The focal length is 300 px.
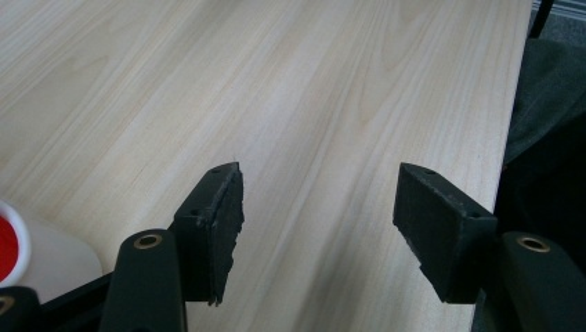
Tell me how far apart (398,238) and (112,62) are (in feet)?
0.654

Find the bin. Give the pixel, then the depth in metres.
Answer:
(49, 257), 0.095 metres

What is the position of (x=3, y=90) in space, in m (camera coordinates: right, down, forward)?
(-0.181, -0.047, 0.186)

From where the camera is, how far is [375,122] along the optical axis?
0.530 ft

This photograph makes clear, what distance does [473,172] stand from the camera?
0.482 ft

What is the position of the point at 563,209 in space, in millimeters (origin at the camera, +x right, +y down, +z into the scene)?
(199, 32, 220)

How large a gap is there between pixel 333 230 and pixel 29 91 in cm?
20.3

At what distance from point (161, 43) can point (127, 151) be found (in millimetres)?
80

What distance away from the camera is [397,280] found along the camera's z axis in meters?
0.129

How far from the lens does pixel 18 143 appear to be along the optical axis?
0.169 metres

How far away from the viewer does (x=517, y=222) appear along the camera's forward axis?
0.228m

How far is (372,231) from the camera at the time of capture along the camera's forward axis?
0.138 meters

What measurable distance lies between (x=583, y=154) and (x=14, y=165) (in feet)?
1.261

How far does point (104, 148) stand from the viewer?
0.164 m

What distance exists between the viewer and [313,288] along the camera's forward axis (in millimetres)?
129

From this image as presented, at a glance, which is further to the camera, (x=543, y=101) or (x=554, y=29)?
(x=554, y=29)

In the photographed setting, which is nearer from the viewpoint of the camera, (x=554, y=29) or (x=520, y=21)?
(x=520, y=21)

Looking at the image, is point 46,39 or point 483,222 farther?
point 46,39
